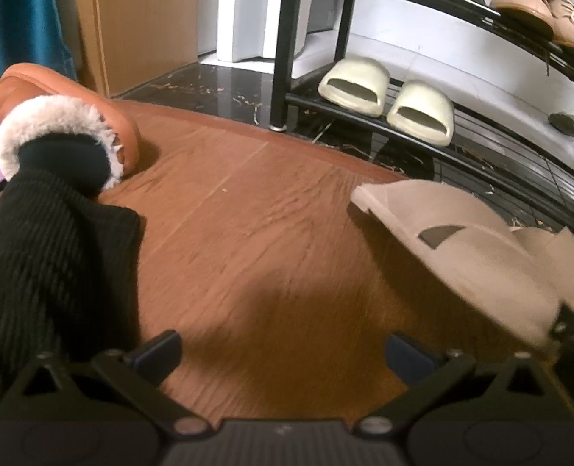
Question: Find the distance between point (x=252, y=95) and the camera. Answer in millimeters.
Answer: Around 562 millimeters.

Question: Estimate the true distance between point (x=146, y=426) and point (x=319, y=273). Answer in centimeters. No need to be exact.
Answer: Close to 23 centimeters.

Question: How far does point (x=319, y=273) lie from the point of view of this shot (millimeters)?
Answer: About 279 millimeters from the camera.

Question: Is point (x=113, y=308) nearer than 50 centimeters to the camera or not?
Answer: yes

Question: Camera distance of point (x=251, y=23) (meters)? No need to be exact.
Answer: Roughly 0.68 meters.

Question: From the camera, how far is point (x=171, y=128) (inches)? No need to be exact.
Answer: 18 inches from the camera.

